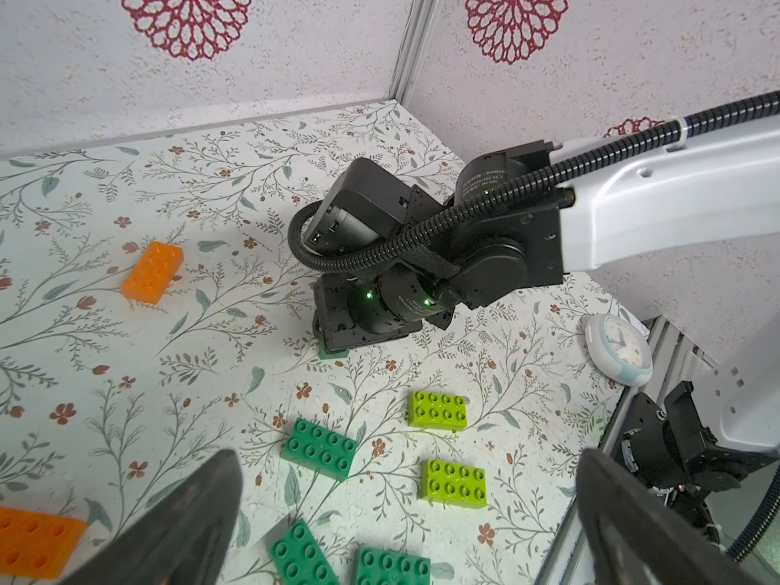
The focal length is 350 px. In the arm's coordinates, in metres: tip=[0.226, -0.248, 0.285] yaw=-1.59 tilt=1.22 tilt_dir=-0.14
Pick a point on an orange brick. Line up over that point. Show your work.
Orange brick: at (11, 541)
Where the gripper would land: (308, 556)
Gap right in the image ≈ -0.197 m
Gap up in the image ≈ 0.002 m
Image right, in the arm's axes = (cos(yaw), sin(yaw)) = (cos(-1.59), sin(-1.59)) = (-0.019, -1.000)
Image up, in the arm's axes = (-sin(yaw), cos(yaw)) = (1.000, -0.019)
Move = gap right × image right + gap up × image up = -0.197 × (-0.019, -1.000) + 0.002 × (1.000, -0.019) = (0.006, 0.197) m
Target = tip + move = (0.226, -0.248) + (0.006, 0.197) = (0.232, -0.051) m
Distance to move = √(0.006² + 0.197²) = 0.197 m
Lined up to begin with (within 0.02 m)? 0.197 ≥ 0.02, so no
